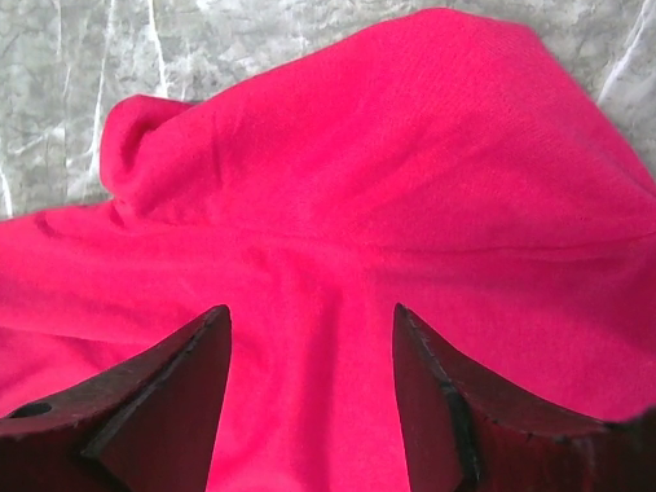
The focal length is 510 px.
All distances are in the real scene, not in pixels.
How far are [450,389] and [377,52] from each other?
13.0 centimetres

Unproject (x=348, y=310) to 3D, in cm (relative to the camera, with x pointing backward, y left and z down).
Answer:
(-21.2, -0.9, 2.7)

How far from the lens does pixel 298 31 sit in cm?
20.1

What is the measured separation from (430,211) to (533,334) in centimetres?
6.1

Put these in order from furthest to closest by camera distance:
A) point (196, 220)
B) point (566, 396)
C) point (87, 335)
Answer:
1. point (87, 335)
2. point (196, 220)
3. point (566, 396)

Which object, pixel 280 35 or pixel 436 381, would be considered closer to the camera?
pixel 436 381

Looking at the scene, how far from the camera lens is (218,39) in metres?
0.210

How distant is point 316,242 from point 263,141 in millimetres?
45

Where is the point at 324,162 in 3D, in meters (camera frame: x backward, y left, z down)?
(-0.191, 0.001, -0.031)

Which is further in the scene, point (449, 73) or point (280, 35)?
point (280, 35)

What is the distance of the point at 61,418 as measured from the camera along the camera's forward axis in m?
0.068

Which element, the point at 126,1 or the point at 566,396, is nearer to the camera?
the point at 566,396

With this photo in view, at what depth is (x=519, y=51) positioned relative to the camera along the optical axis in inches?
6.59

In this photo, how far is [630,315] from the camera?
17.8 cm

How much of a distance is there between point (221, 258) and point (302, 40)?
9.4cm

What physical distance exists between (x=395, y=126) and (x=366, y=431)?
0.130 metres

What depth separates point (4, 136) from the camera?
0.821ft

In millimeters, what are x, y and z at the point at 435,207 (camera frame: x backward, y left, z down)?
(-186, -39, -14)

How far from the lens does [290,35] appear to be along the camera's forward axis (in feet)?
0.662

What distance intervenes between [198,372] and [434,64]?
4.95 inches

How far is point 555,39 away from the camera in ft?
0.579

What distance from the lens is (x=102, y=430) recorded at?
6.7cm

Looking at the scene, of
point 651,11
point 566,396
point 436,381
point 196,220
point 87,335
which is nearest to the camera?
point 436,381
